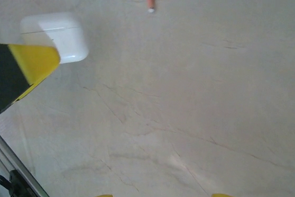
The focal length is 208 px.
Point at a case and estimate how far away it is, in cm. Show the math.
Location: (55, 36)
Edge pixels: (24, 42), (83, 34)
Size in the image = sqrt((83 - 24)^2 + (42 - 34)^2) = 60 px
Physical size ≈ 5.4 cm
Distance = focal length * physical size / size in the image = 208 * 5.4 / 60 = 18.7 cm
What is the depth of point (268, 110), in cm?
15.7
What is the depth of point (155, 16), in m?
0.20
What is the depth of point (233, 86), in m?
0.17
